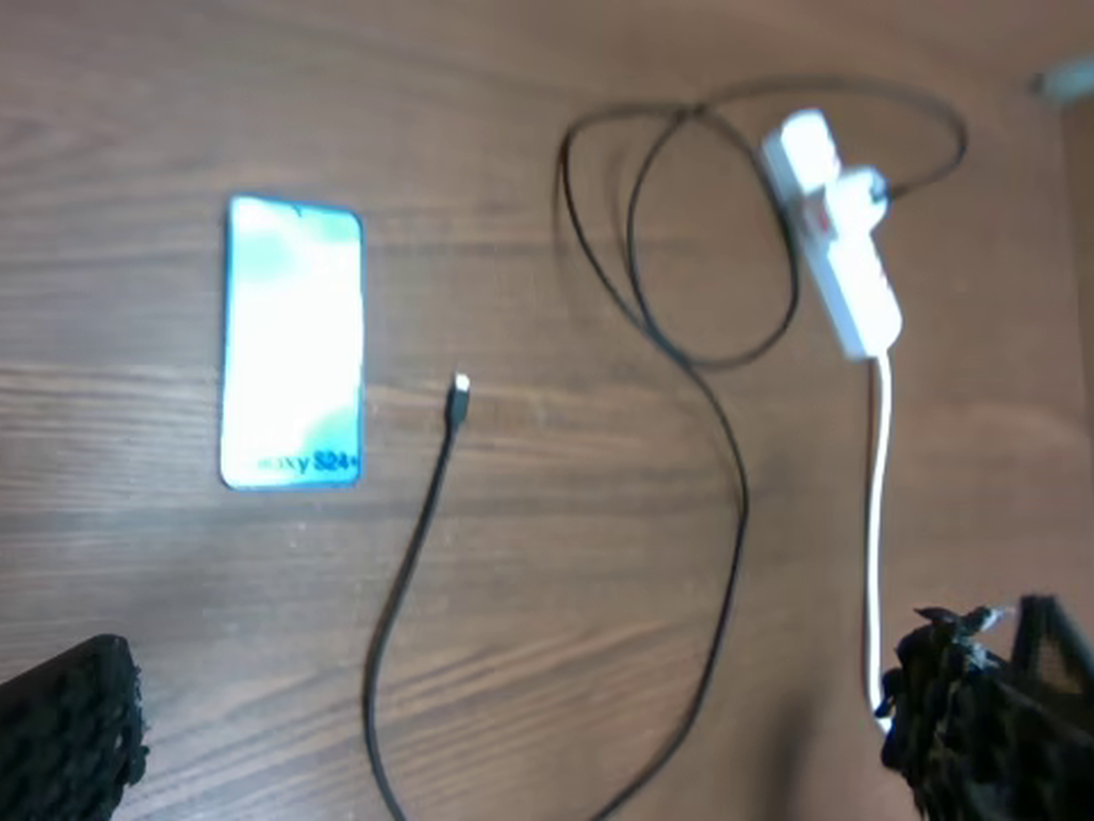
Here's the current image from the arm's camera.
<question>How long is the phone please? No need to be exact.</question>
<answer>approximately 158 millimeters</answer>
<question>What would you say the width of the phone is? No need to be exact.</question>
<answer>approximately 74 millimeters</answer>
